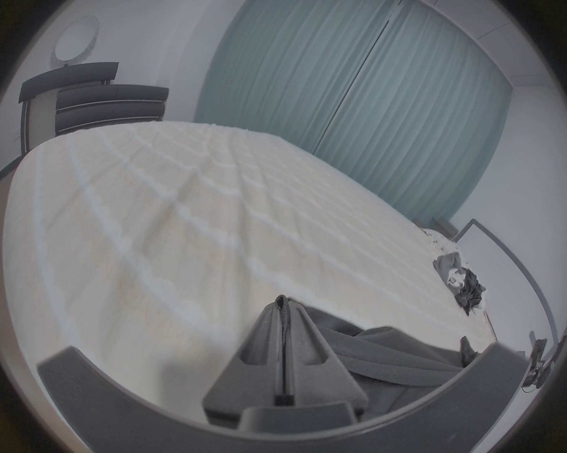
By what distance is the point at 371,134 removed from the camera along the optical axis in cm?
114.5

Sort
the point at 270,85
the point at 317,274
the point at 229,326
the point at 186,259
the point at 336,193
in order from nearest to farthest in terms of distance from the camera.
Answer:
1. the point at 229,326
2. the point at 186,259
3. the point at 317,274
4. the point at 336,193
5. the point at 270,85

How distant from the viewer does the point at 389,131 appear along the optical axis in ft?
3.520

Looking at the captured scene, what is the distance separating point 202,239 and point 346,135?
153.3 centimetres

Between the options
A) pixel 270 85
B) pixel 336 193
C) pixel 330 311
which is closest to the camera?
pixel 330 311

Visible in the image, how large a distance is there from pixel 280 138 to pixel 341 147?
0.628m

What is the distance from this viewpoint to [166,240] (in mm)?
122

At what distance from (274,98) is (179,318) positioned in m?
1.772

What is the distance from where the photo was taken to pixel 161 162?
0.684 ft

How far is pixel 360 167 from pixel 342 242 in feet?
4.487

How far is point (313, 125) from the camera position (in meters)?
1.274

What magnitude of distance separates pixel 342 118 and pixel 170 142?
1434 millimetres

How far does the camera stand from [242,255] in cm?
14.9

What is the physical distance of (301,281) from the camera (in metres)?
0.158

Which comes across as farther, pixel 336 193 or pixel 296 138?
pixel 296 138

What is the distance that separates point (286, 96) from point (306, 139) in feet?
1.571

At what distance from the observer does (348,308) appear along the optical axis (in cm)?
15.4

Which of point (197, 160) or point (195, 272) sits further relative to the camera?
point (197, 160)

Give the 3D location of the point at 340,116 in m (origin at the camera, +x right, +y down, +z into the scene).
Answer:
(0.532, -1.007, 1.160)

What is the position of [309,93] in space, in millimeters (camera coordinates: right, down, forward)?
(252, -1241, 1135)

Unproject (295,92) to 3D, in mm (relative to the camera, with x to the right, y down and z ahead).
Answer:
(122, -1276, 1168)

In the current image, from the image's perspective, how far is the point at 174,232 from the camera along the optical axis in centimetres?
13.2
